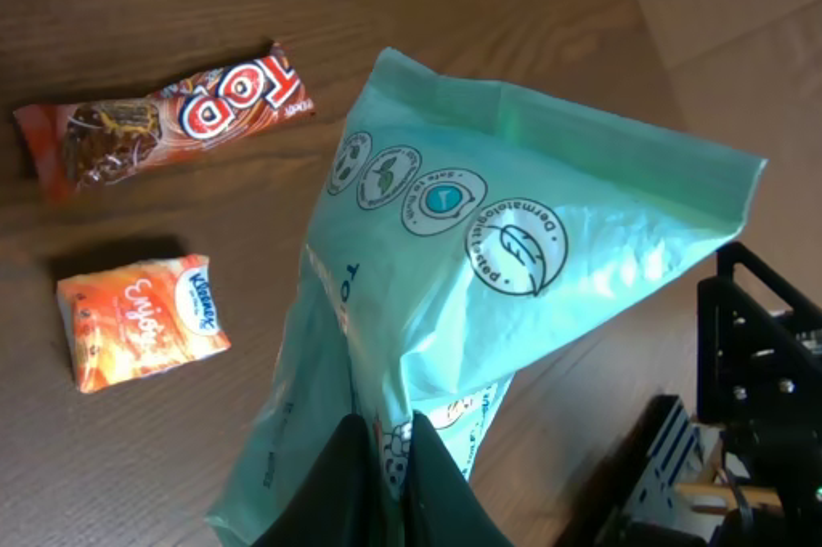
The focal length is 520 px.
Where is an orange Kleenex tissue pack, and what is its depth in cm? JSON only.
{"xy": [138, 307], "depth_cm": 24.4}
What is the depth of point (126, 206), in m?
0.278
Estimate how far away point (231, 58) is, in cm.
33.1
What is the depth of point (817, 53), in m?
0.649
